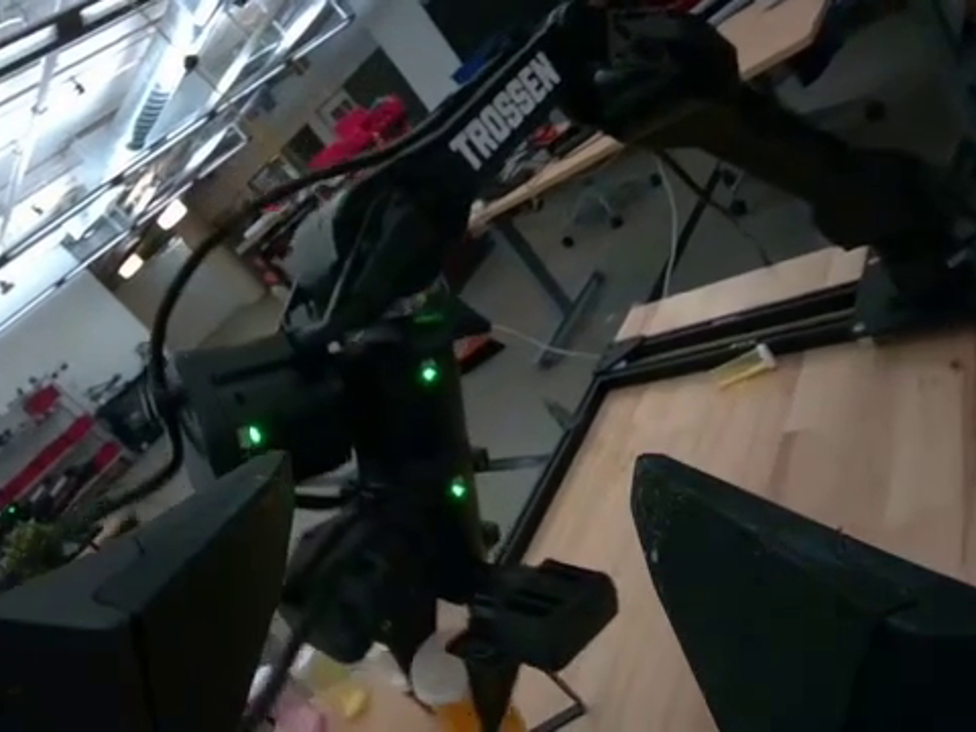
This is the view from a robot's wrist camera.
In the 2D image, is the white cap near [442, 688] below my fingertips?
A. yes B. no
A
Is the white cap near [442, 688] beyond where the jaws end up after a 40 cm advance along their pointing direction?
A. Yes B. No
B
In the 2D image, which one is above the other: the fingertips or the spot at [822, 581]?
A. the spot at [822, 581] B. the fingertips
B
